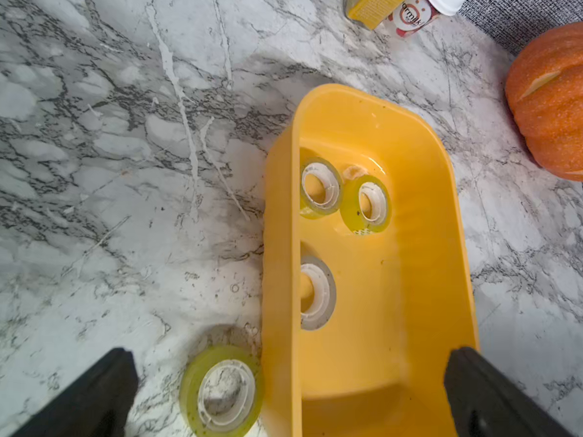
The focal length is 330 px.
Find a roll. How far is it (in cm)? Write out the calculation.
Pixel: (217, 428)
Endpoints: (179, 396), (261, 396)
Span in pixels = 261 - 179 = 82 px
Actual span ≈ 4.7 cm
Depth = focal length · actual span / span in pixels = 330 · 4.7 / 82 = 18.9 cm
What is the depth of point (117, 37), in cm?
22.1
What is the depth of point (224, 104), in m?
0.251
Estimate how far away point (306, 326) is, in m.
0.220
